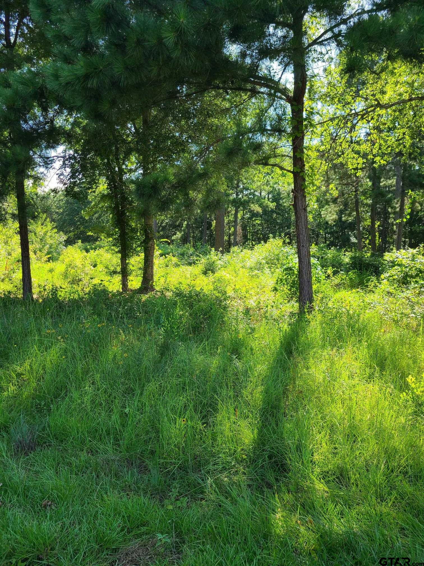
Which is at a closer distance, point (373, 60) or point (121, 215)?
point (373, 60)

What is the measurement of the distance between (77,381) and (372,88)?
6.89m

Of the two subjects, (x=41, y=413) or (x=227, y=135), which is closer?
(x=41, y=413)

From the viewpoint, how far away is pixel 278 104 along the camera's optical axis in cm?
531

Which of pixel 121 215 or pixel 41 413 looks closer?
pixel 41 413

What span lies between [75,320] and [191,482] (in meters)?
3.38

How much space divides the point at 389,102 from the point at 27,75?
6.52 metres

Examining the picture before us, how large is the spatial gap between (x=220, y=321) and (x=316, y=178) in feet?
10.2

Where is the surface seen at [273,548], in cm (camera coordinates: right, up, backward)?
(34, -145, -181)

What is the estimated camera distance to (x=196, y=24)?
3.77m

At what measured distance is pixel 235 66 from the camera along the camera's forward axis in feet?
15.5

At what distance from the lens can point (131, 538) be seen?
6.42 ft

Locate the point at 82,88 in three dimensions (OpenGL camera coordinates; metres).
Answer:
(-1.62, 2.44, -4.14)

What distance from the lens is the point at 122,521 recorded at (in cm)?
203

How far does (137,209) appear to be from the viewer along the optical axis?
4742 mm

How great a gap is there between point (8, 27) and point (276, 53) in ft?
20.4

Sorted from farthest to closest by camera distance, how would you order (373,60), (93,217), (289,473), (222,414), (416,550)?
(93,217) → (373,60) → (222,414) → (289,473) → (416,550)

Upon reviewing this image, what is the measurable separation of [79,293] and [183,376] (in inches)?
176

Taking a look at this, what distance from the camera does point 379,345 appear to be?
13.2 feet

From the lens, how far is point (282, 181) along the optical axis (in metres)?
7.06

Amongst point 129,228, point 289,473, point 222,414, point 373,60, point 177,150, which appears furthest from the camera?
point 129,228

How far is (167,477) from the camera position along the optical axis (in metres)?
2.45

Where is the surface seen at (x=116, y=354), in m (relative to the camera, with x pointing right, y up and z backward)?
(-1.15, -0.85, -3.95)
